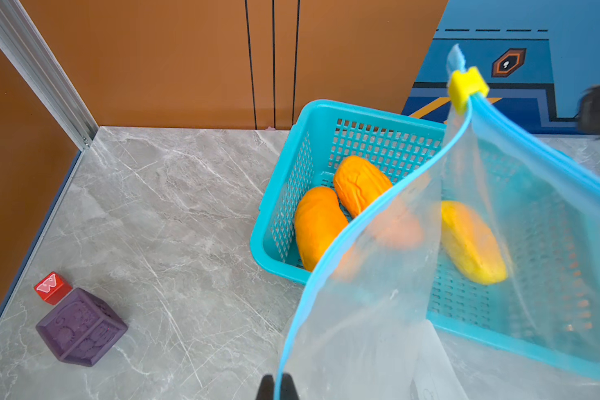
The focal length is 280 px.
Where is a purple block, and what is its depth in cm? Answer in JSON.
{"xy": [81, 328], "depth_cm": 29.9}
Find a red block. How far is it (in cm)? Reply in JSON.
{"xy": [52, 287], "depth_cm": 35.7}
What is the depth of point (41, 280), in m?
0.361
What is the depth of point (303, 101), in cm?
50.1
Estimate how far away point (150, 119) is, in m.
0.539
